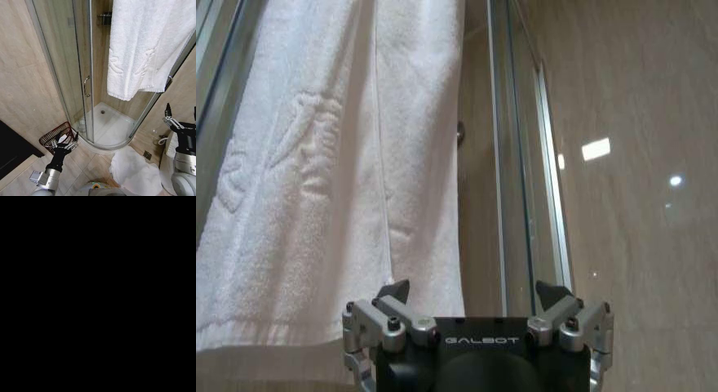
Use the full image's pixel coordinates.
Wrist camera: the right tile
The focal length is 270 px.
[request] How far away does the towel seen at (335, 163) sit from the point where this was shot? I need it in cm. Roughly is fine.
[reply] 32 centimetres
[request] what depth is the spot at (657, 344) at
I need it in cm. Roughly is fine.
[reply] 71 centimetres
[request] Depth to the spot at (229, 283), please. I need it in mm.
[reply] 237 millimetres
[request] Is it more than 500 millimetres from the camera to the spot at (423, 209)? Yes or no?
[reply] No
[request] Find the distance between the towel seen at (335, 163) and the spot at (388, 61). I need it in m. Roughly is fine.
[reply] 0.19 metres
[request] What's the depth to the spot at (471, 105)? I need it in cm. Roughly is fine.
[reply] 131 centimetres
